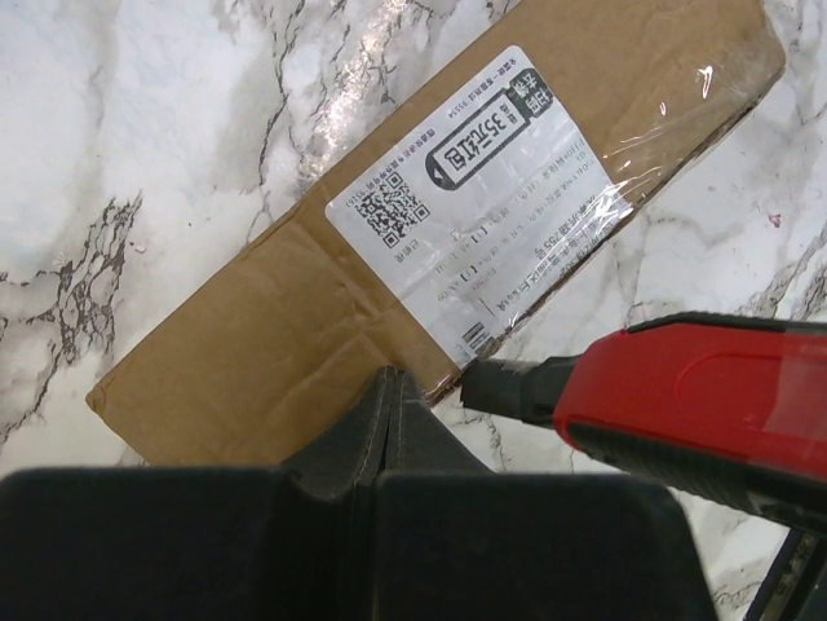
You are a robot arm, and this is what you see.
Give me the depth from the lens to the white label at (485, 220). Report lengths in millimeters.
approximately 148 millimeters

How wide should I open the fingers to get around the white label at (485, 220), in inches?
approximately 2.9 inches

